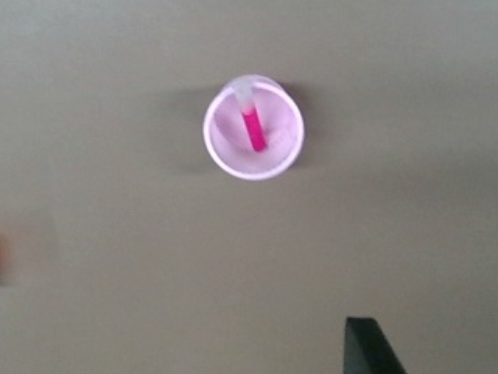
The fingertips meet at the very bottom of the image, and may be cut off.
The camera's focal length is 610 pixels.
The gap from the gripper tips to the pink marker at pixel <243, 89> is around 40.3 cm.
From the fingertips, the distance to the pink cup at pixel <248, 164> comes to 42.9 cm.
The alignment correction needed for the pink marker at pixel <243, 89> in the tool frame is 4.5 cm right and 6.3 cm up.
